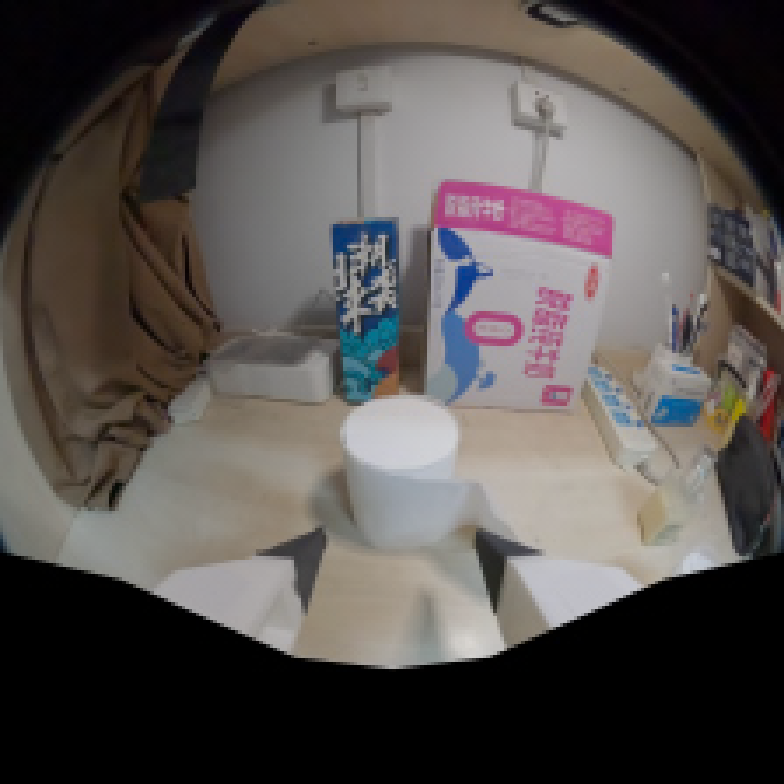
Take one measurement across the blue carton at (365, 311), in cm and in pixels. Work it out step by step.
Physical size ≈ 6.8 cm
Edges: (337, 311), (397, 311)
Size in the image = 397 - 337 = 60 px
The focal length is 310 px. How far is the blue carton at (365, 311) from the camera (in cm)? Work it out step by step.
Depth = focal length × physical size / size in the image = 310 × 6.8 / 60 = 35.1 cm
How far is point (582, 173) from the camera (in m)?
0.34
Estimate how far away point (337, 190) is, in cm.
41.4
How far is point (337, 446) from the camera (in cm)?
34.7
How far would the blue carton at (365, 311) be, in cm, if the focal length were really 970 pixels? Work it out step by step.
Depth = focal length × physical size / size in the image = 970 × 6.8 / 60 = 109.9 cm
